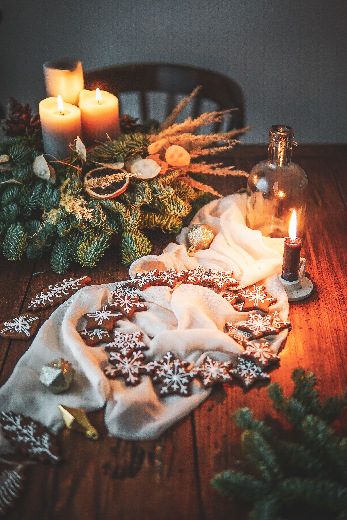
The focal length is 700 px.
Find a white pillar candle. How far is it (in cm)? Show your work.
Position in the image: (59, 126)
Opposite edges: (55, 97), (63, 158)
Span in the image = √((63 − 55)² + (158 − 97)²) = 62 px
True span ≈ 10.5 cm
Distance from the camera = focal length × true span ÷ span in the image = 700 × 10.5 ÷ 62 = 118.5 cm
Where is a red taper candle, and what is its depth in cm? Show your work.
Position in the image: (291, 252)
Opposite edges: (290, 281), (294, 209)
Span in the image = √((294 − 290)² + (281 − 209)²) = 72 px
True span ≈ 11.1 cm
Distance from the camera = focal length × true span ÷ span in the image = 700 × 11.1 ÷ 72 = 107.9 cm
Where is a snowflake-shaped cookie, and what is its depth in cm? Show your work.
Position in the image: (128, 367)
Opposite edges: (105, 367), (152, 367)
Span in the image = 152 − 105 = 47 px
True span ≈ 6.4 cm
Distance from the camera = focal length × true span ÷ span in the image = 700 × 6.4 ÷ 47 = 95.3 cm
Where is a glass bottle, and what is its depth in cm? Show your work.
Position in the image: (276, 188)
Opposite edges: (273, 237), (282, 126)
Span in the image = √((282 − 273)² + (237 − 126)²) = 111 px
True span ≈ 18.9 cm
Distance from the camera = focal length × true span ÷ span in the image = 700 × 18.9 ÷ 111 = 119.2 cm
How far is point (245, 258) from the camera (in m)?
1.152
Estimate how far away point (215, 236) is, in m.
1.212
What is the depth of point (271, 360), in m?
0.972
